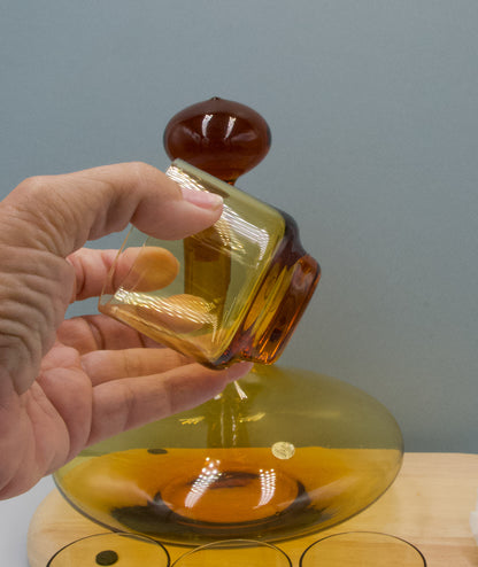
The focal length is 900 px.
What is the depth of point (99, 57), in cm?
66.8
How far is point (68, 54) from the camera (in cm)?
67.0
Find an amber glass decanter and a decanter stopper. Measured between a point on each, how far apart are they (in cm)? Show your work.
Amber glass decanter: pixel (262, 414), depth ≈ 54.4 cm
Decanter stopper: pixel (218, 138), depth ≈ 52.8 cm
Gap in the image plane ≈ 16.7 cm
Depth gap = 54.4 − 52.8 = 1.6 cm
Total distance = √(gap in the image plane² + depth gap²) = √(16.7² + 1.6²) = 16.8 cm
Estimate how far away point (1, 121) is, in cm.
68.2
